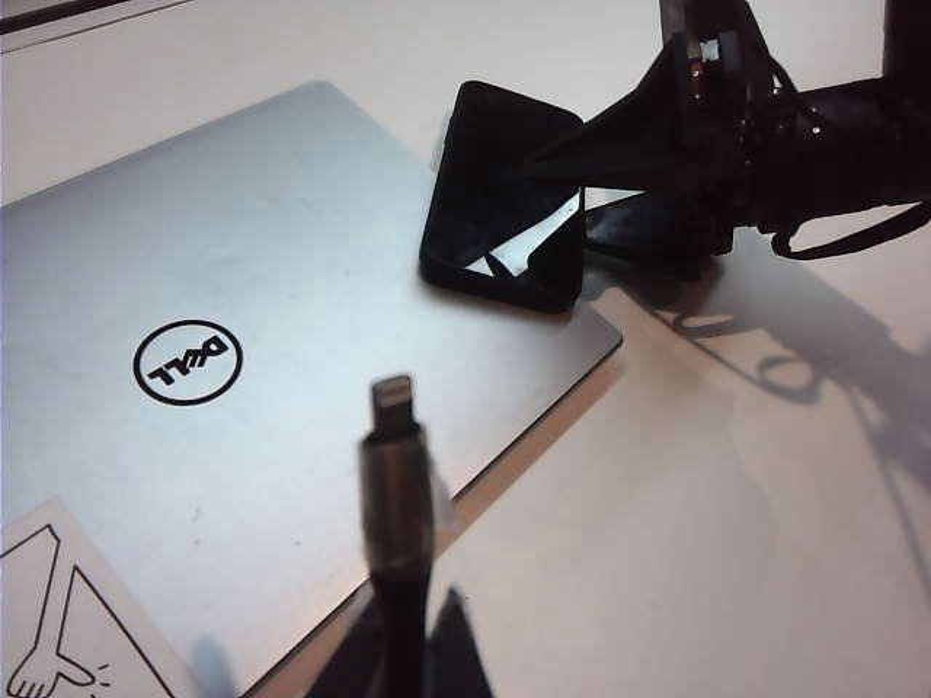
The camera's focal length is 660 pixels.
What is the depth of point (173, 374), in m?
0.262
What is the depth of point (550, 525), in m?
0.280
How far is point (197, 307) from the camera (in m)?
0.281
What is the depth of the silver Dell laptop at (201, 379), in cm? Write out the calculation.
True size ≈ 22.7 cm
Opposite edges: (66, 505), (427, 169)
Size in pixels = √((427 - 66)² + (505 - 169)²) = 493 px
Distance from the camera = focal length × true size / size in pixels = 660 × 22.7 / 493 = 30.4 cm
